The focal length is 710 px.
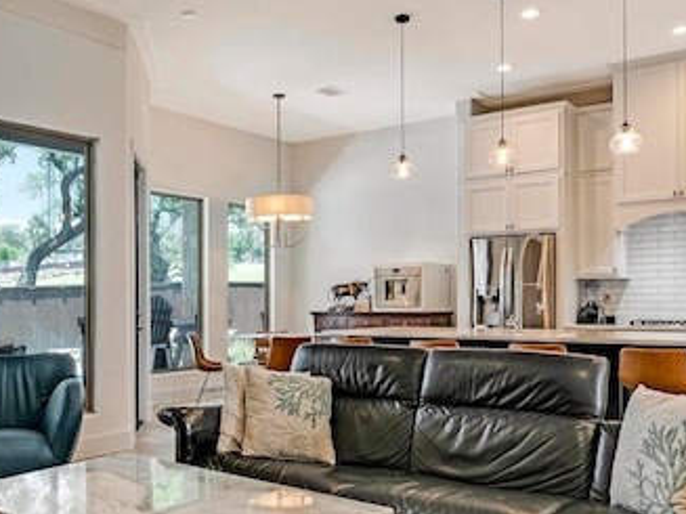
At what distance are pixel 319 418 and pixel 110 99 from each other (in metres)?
3.19

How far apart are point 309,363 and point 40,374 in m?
1.68

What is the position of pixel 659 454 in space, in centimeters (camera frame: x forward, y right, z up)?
(237, 106, -66)

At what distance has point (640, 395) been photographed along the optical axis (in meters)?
2.63

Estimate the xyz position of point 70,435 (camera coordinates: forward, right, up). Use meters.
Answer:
(3.75, -1.48, -0.97)

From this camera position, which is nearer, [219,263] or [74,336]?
[74,336]

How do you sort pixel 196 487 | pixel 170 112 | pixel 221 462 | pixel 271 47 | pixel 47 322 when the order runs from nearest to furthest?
pixel 196 487
pixel 221 462
pixel 47 322
pixel 271 47
pixel 170 112

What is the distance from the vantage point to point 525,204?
6.93m

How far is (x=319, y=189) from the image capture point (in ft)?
29.9

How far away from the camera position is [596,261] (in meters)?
6.86

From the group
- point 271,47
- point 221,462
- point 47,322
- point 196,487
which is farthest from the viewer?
point 271,47

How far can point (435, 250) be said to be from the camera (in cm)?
818

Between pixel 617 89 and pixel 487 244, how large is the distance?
1.82m

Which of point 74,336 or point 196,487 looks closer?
point 196,487

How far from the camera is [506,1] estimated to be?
5.05 metres

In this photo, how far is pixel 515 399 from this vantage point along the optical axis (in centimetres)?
305

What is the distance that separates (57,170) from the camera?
510 cm

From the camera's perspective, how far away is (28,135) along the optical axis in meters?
4.88

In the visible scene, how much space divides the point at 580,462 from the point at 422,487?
624 mm

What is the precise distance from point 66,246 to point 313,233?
171 inches

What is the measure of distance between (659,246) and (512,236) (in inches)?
51.9

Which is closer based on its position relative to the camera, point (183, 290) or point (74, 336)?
point (74, 336)

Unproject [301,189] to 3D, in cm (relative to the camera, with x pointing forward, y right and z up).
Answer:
(929, -56, 87)
